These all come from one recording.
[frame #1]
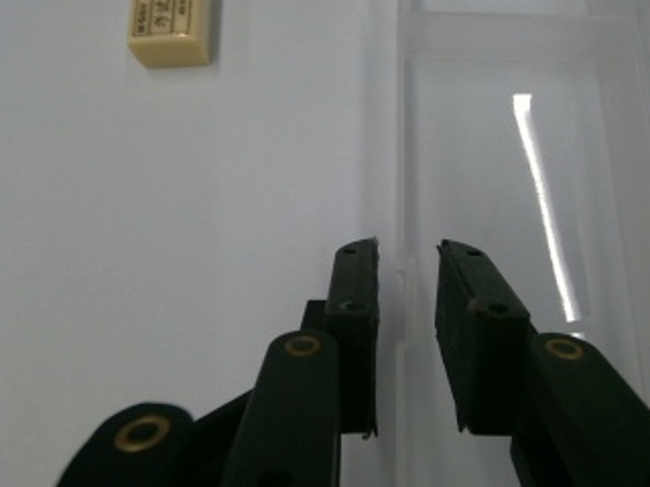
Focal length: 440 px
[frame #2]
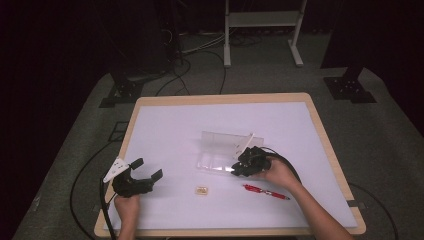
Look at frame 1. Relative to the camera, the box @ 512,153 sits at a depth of 5.3 inches.
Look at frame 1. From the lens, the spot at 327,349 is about 2.7 inches away.
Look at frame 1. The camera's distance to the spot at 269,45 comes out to 6.1 inches.
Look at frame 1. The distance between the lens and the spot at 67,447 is 4.9 inches.
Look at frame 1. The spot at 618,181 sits 5.1 inches from the camera.
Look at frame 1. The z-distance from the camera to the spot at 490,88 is 5.6 inches.
